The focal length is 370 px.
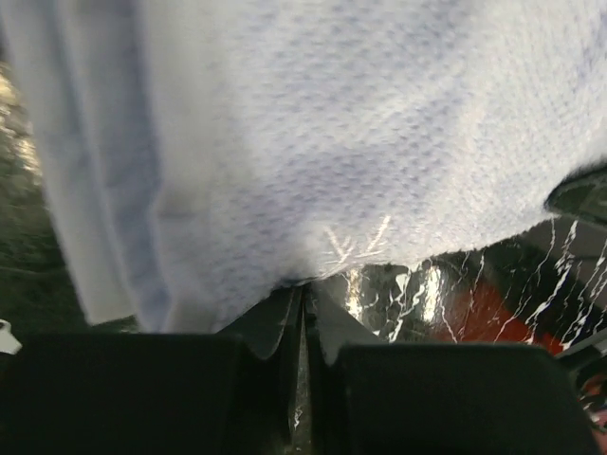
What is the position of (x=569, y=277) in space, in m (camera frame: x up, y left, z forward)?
(-0.033, -0.188, 0.260)

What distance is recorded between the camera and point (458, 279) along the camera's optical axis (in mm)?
203

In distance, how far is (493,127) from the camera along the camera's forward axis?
0.132m

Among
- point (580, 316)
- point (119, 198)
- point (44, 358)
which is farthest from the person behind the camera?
point (580, 316)

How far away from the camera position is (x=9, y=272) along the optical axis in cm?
10.7

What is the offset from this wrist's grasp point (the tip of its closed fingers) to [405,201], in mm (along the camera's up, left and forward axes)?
(29, -36, -25)

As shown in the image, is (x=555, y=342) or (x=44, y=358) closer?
(x=44, y=358)

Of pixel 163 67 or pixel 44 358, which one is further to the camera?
pixel 163 67

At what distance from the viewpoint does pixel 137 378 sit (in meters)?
0.032

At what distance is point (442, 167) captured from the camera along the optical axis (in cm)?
12.5

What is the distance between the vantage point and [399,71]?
0.105m

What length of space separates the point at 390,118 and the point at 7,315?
0.131 metres

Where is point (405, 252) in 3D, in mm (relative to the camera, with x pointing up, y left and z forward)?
(-8, -38, 140)

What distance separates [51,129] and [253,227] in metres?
0.056

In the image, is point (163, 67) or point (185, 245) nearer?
point (163, 67)

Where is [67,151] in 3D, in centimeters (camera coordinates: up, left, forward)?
(2.1, 6.1, 9.5)

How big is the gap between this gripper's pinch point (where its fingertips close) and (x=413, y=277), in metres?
0.068

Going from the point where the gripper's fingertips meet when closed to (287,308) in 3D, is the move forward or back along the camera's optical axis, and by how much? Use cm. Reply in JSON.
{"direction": "back", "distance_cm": 4.9}

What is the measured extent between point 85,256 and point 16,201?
23mm

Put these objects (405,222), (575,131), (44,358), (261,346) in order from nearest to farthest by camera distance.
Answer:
(44,358), (261,346), (405,222), (575,131)

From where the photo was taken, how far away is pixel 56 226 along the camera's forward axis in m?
0.106

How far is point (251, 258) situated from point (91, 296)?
0.181 ft

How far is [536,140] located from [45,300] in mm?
188

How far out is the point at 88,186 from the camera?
100 mm

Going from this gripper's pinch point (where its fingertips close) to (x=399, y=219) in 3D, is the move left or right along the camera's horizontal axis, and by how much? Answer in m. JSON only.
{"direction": "right", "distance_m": 0.034}

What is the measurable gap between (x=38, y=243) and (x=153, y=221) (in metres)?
0.036

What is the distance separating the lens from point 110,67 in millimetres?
84
